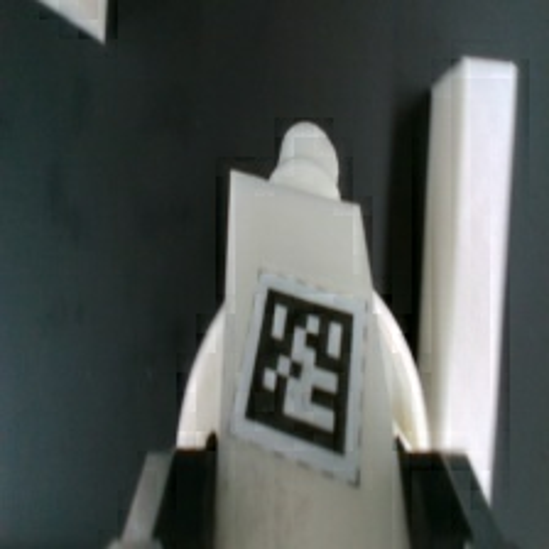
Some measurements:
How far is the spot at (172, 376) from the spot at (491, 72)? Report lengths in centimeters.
15.4
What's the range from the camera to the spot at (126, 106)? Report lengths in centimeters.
17.7
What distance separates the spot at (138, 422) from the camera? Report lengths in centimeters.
18.3
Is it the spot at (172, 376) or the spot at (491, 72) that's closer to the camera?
spot at (491, 72)
